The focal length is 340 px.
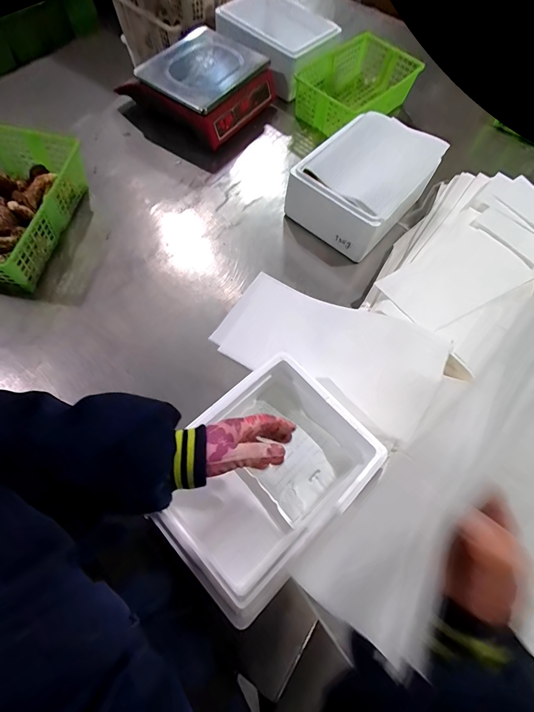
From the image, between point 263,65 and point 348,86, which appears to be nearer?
point 263,65

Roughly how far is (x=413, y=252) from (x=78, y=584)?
791 millimetres

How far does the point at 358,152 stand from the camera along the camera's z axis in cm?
76.2

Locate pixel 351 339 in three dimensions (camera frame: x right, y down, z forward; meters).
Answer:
(0.166, -0.032, 0.663)

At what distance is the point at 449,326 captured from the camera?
0.62 meters

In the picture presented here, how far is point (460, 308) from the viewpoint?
66.1 cm

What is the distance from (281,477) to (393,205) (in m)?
0.58

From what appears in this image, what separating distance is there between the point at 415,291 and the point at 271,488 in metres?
0.48

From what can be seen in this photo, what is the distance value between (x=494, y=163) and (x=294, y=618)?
131.8 centimetres

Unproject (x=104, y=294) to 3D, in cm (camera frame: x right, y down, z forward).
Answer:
(-34.7, -13.2, 72.3)

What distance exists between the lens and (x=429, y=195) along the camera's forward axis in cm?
89.4

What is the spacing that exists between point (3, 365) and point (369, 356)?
26.82 inches

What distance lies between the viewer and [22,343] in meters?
0.64

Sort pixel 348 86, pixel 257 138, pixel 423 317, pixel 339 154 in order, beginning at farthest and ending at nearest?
pixel 348 86 > pixel 257 138 > pixel 339 154 > pixel 423 317

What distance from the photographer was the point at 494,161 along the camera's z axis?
1.06m

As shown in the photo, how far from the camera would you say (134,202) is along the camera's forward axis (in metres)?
0.83

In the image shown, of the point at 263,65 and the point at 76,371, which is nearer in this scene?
the point at 76,371

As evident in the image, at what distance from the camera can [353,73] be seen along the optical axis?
104.8 cm

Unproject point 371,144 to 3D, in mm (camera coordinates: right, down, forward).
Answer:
(236, -478, 765)

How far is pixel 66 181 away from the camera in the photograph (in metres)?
0.73

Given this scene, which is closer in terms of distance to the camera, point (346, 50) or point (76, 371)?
point (76, 371)

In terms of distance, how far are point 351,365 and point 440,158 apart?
507 millimetres

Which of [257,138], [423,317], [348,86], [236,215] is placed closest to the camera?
[423,317]
